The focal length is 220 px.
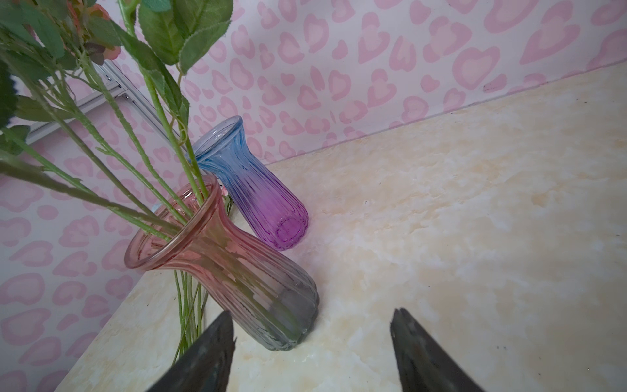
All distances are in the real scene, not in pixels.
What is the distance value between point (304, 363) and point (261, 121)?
582mm

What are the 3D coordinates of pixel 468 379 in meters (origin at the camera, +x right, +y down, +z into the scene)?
(0.043, 0.047, 0.060)

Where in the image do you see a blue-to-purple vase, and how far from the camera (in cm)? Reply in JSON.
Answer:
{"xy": [258, 190], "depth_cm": 35.7}

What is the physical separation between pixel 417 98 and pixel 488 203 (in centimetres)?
29.3

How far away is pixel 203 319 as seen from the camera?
403 mm

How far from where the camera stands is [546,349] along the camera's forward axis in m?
0.19

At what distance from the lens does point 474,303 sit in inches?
9.10

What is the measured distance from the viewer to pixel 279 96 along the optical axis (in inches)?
23.22

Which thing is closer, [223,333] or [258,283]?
[223,333]

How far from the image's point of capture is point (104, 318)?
62.2 centimetres

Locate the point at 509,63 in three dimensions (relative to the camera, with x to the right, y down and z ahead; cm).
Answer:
(36.8, -23.1, 40.5)

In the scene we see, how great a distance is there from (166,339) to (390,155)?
55.5cm

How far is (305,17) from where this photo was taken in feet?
1.49

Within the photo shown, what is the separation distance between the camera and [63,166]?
0.59m

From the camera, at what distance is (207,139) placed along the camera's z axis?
350 mm

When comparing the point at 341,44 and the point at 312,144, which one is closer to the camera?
the point at 341,44

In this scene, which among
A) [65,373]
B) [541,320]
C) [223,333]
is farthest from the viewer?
[65,373]

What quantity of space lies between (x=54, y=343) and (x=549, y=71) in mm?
1211
